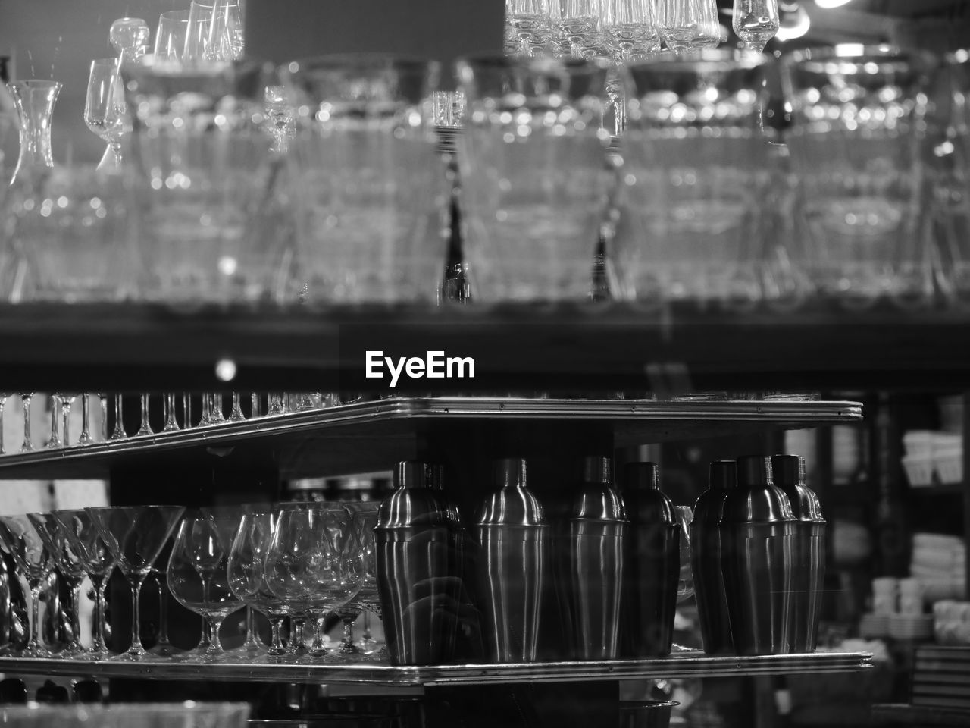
* **the surface at (36, 569) observed depth:** 9.9 feet
* **distance from camera to the stainless steel cocktail shaker @ (510, 565):** 7.6 feet
* **the surface at (774, 214) depth:** 5.0 feet
* **measured distance the stainless steel cocktail shaker @ (510, 565) to the surface at (36, 569):** 3.2 feet
